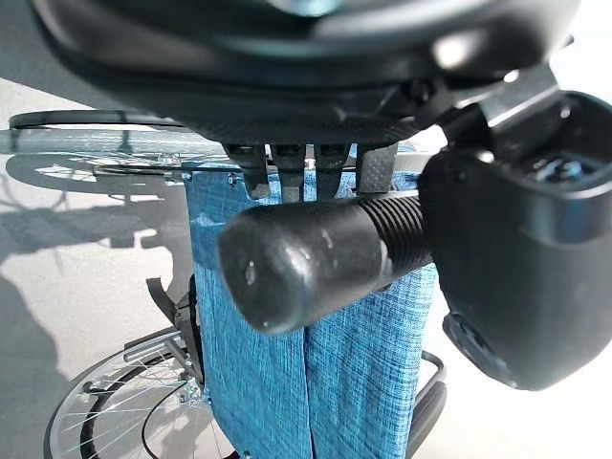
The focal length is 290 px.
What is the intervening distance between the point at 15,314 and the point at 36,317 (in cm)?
3.7

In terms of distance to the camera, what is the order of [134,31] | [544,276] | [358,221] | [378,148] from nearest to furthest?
[134,31]
[544,276]
[358,221]
[378,148]

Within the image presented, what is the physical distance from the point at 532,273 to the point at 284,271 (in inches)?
2.05

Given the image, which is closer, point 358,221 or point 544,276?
point 544,276

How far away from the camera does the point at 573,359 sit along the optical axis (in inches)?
2.89

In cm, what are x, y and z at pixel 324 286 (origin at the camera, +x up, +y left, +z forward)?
(-1.1, -0.1, 6.8)

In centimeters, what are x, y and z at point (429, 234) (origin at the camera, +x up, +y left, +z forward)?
(0.2, -3.1, 8.1)

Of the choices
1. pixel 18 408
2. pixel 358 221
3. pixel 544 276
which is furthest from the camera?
pixel 18 408

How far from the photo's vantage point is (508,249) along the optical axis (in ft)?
0.194

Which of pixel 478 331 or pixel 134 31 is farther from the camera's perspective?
pixel 478 331

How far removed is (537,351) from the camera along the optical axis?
7.5cm

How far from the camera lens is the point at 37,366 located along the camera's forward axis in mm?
632

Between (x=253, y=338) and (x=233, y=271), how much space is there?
1.187 feet

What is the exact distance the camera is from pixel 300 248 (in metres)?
0.067

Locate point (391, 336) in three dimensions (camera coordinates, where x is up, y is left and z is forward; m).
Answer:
(-0.078, -0.059, 0.237)

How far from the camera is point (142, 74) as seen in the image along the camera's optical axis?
0.047 meters

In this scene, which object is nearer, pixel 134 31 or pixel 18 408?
pixel 134 31

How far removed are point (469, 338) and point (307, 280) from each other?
5.1 centimetres

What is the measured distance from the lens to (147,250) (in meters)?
0.753

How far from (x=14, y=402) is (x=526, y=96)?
97.0 centimetres

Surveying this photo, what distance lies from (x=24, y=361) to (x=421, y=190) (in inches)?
35.51

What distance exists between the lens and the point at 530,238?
0.055 m

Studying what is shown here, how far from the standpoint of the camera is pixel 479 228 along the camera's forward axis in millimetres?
64
